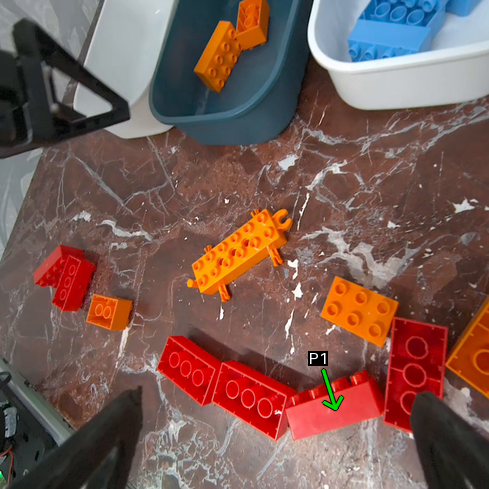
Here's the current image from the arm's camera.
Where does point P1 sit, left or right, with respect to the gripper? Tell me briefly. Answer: Point P1 lies to the gripper's right.
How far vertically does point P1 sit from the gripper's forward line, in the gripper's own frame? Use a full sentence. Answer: Seen from the wrist camera, point P1 sits off the gripper axis vertically, at 85 millimetres down.
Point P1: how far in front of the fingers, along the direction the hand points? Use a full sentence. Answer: Counting only the direction the gripper points, point P1 is ahead of the jaw tips by 56 millimetres.
